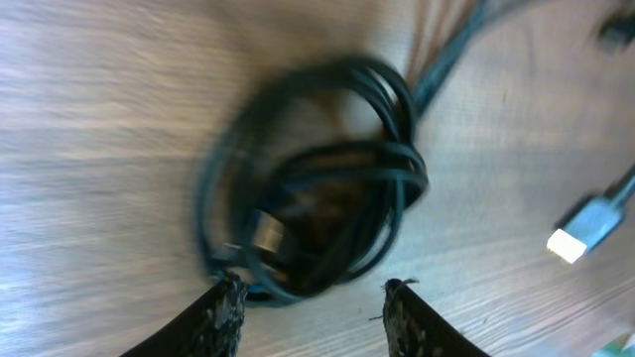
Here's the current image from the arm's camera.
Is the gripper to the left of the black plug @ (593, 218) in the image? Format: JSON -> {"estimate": true}
